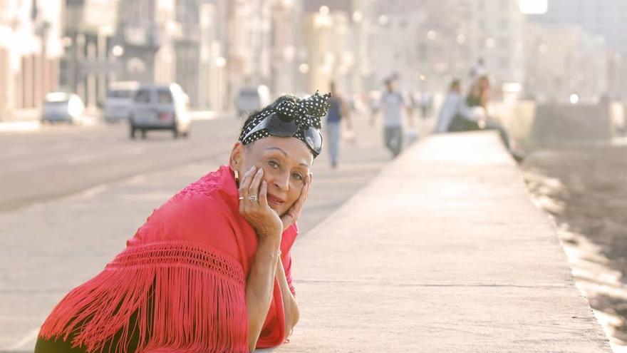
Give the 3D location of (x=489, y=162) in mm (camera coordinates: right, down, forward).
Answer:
(2245, -173, 19031)

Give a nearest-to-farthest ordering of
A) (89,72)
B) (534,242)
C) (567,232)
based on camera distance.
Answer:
(534,242) < (567,232) < (89,72)

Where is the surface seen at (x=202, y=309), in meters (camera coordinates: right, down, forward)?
(-0.35, 0.42, 4.67)

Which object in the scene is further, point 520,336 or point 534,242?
point 534,242

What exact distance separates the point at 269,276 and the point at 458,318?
135 centimetres

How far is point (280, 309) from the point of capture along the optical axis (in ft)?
17.1

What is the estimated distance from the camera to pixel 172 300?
4.65m

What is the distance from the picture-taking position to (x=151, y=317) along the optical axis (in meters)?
4.68

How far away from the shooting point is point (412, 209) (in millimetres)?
11969

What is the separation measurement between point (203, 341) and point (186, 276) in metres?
0.21

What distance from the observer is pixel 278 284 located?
516 centimetres

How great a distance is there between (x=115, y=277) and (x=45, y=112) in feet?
179

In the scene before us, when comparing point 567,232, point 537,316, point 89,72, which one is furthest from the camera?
point 89,72

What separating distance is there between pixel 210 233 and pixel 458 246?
176 inches

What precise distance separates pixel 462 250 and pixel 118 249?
5.39 meters

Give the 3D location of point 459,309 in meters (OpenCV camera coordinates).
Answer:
(0.61, 0.56, 6.25)

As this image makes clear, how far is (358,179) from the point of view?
25.2 meters

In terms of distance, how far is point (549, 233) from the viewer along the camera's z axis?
9.71 metres

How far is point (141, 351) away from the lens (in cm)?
464

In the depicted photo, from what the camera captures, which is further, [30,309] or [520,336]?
[30,309]

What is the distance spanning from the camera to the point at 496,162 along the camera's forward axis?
19062 millimetres

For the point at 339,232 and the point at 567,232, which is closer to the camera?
the point at 339,232

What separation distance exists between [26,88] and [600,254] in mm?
51887
